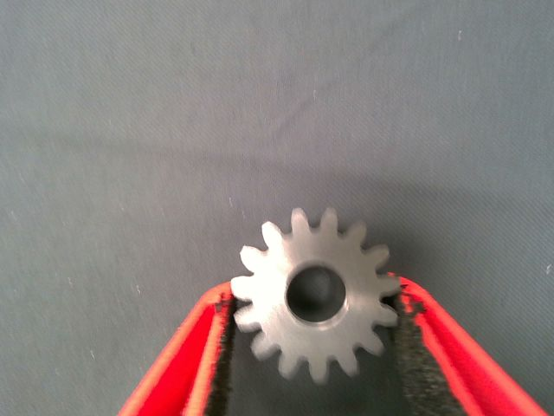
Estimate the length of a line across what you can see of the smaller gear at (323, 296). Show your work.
Real size ≈ 3.6 cm
Endpoints: (235, 296), (385, 296)
Size in the image = 385 - 235 = 150 px
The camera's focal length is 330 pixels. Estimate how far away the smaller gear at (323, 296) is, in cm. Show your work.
Depth = focal length * real size / size in the image = 330 * 3.6 / 150 = 7.9 cm
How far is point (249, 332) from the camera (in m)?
0.105
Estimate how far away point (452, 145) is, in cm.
11.1
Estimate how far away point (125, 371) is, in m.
0.105
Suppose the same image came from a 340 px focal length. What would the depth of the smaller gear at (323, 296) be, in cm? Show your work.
Depth = focal length * real size / size in the image = 340 * 3.6 / 150 = 8.2 cm
